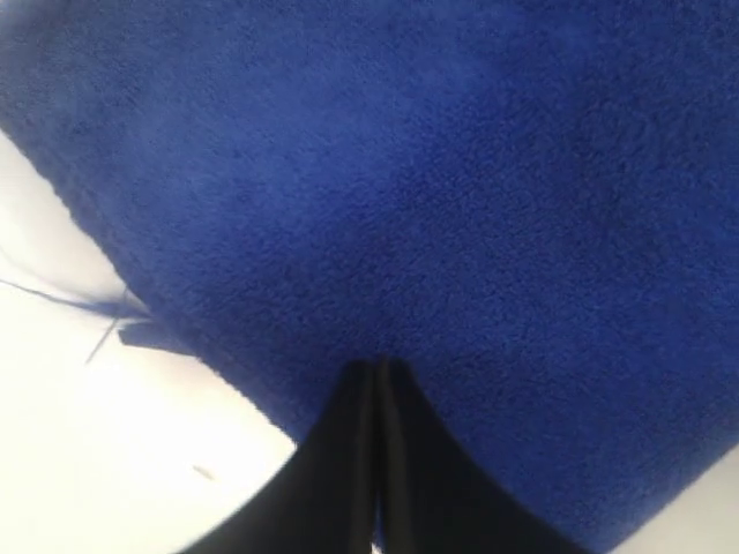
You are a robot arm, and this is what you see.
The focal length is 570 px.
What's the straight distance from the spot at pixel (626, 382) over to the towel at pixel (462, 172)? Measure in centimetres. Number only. 6.1
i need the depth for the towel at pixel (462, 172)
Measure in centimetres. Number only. 13.2
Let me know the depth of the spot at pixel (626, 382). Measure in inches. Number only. 5.1
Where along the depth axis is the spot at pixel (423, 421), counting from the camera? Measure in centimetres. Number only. 9.0
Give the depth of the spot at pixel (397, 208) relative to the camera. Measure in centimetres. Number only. 13.1
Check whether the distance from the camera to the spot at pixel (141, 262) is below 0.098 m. no
